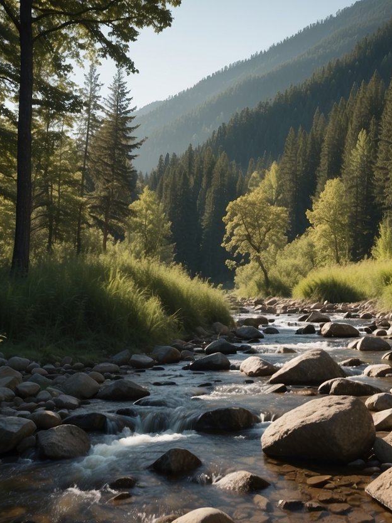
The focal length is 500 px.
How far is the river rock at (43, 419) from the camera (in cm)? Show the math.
Opposite edges: (28, 417), (61, 417)
Real span: about 34.5 cm
Span in pixels = 61 - 28 = 33 px
Depth = focal length * real span / span in pixels = 500 * 34.5 / 33 = 522.7 cm
